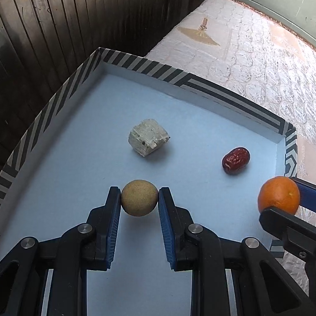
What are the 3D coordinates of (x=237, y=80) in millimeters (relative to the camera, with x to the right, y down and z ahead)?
(108, -101, 223)

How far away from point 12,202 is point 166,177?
139mm

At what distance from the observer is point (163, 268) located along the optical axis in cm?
13.1

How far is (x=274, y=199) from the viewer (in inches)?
3.94

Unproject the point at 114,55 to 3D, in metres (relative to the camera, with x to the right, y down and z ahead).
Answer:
(-0.042, -0.104, 0.169)

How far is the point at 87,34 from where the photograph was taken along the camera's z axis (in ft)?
0.793

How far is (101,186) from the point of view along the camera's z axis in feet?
0.492

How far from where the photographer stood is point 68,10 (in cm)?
17.4

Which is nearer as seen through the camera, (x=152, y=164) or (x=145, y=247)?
(x=145, y=247)

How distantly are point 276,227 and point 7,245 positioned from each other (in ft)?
0.681

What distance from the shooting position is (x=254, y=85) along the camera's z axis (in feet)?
0.731

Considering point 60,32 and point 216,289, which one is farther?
point 60,32

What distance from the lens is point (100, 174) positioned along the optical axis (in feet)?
0.504

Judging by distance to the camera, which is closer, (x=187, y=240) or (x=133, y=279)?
(x=187, y=240)

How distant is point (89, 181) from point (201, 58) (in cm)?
21.1

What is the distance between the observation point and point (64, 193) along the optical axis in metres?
0.143
